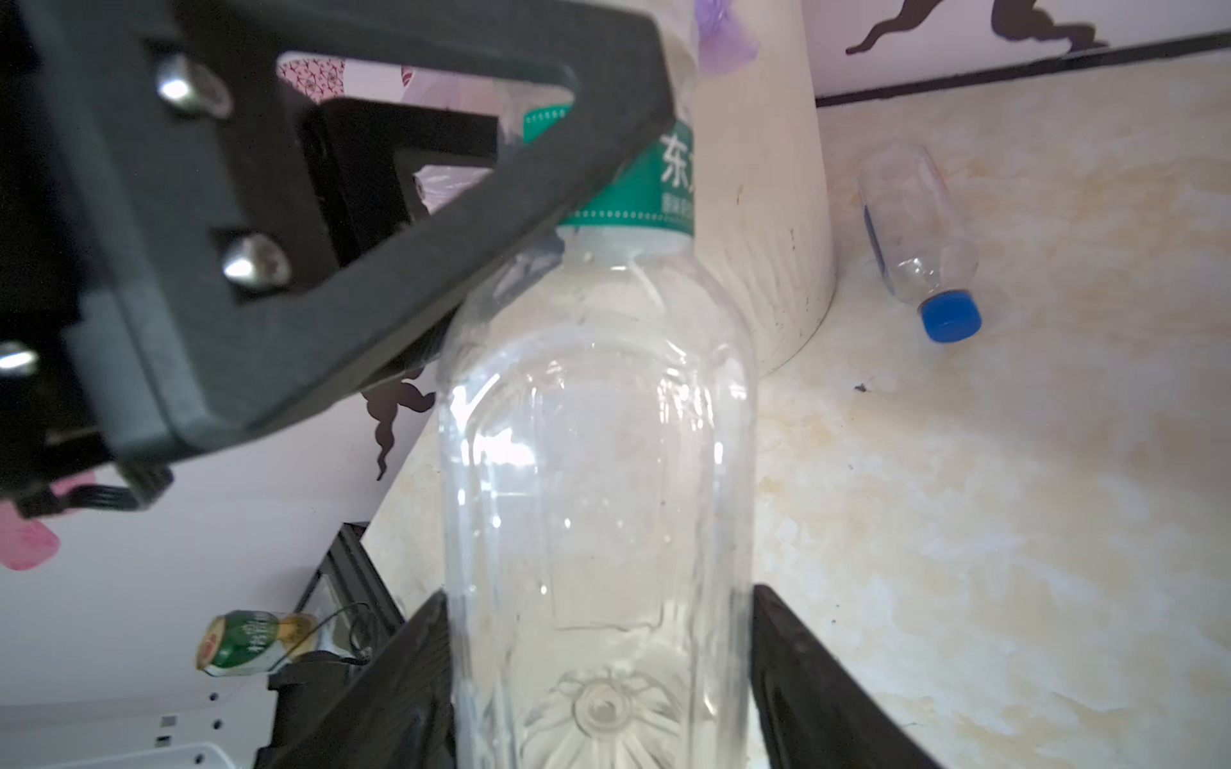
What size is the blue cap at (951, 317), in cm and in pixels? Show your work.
Actual size ≈ 3.3 cm
Endpoints: (942, 292), (959, 340)
Size in pixels = √((959 − 942)² + (340 − 292)²) = 51 px
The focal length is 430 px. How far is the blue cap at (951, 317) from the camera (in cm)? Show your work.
Distance = focal length × actual size ÷ size in pixels = 430 × 3.3 ÷ 51 = 27.8 cm
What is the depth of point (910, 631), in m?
0.264
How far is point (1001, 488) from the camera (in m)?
0.267
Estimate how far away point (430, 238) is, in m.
0.061
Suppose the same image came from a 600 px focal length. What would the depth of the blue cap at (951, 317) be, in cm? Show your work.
Distance = focal length × actual size ÷ size in pixels = 600 × 3.3 ÷ 51 = 38.8 cm
